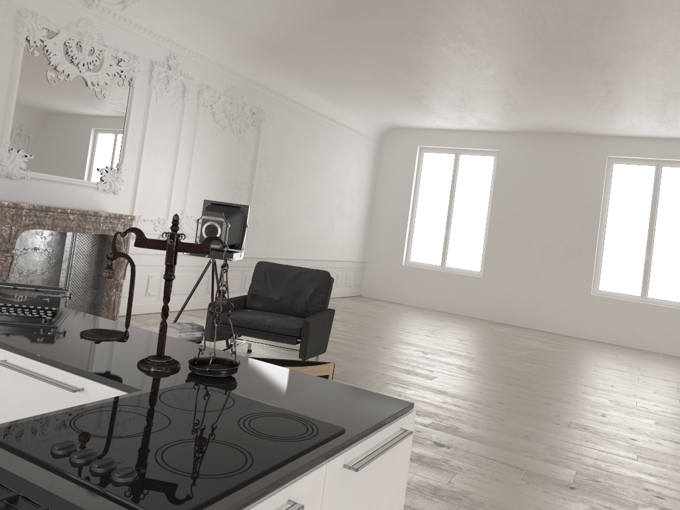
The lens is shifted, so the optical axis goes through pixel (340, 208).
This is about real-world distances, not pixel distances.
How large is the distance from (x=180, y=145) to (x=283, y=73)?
2.40 meters

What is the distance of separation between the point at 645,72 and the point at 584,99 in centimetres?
158

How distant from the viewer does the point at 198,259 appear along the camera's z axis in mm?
8242

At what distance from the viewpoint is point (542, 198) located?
11.5 m

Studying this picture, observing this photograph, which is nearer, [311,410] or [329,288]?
[311,410]

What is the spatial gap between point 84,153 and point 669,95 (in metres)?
7.57

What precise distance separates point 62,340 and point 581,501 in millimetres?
3051

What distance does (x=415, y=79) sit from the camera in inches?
352

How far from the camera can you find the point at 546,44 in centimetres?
675

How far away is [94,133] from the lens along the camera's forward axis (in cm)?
655

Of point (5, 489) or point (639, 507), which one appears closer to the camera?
point (5, 489)

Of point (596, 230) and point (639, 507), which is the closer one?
point (639, 507)

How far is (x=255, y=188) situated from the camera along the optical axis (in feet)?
30.4

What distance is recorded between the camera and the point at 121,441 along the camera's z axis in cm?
122

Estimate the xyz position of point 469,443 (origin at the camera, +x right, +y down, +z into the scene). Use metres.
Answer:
(0.93, 1.69, 4.21)

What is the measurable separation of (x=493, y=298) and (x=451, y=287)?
90 centimetres

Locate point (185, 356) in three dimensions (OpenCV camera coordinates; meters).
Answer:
(-0.53, 0.51, 2.02)

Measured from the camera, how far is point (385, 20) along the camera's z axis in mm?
6660

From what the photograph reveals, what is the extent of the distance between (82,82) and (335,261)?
6.59m

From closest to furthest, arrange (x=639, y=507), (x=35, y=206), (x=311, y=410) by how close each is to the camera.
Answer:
(x=311, y=410) < (x=639, y=507) < (x=35, y=206)

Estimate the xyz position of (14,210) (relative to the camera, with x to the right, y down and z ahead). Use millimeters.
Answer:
(-2959, 19, 5332)

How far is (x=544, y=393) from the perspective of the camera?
607cm

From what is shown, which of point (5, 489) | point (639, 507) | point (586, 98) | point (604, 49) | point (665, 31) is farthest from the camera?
point (586, 98)
